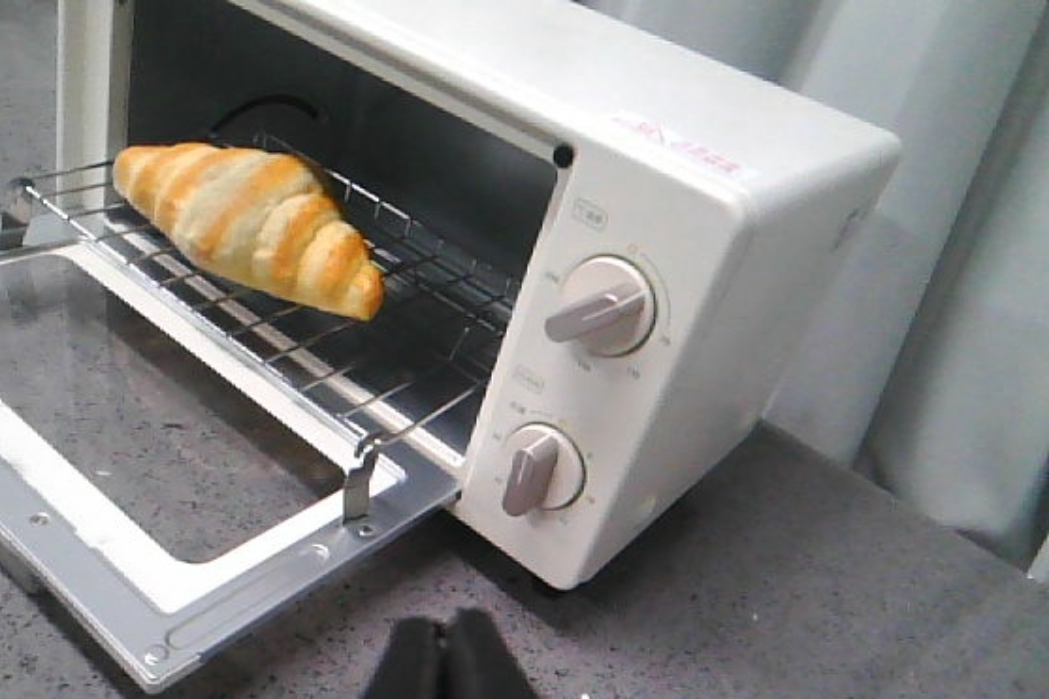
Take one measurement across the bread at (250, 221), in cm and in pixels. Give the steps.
Physical size: about 6.4 cm
Opposite edges: (232, 279), (274, 152)
Size in pixels = sqrt((274 - 232)^2 + (279 - 152)^2) = 134 px
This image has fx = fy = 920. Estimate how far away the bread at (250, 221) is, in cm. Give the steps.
Depth = focal length * physical size / size in pixels = 920 * 6.4 / 134 = 43.9 cm
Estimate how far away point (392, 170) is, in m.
0.617
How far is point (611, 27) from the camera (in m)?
0.477
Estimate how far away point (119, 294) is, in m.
0.477
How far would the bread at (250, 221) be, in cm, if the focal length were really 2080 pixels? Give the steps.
Depth = focal length * physical size / size in pixels = 2080 * 6.4 / 134 = 99.3 cm
